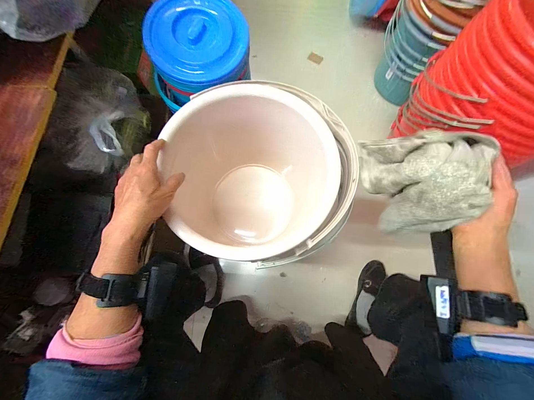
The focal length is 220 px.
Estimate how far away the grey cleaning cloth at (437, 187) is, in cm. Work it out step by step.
Endpoints: (358, 153), (499, 153)
True size ≈ 22.3 cm
Size in pixels = 499 - 358 = 141 px
Depth = focal length · true size / size in pixels = 220 · 22.3 / 141 = 34.8 cm
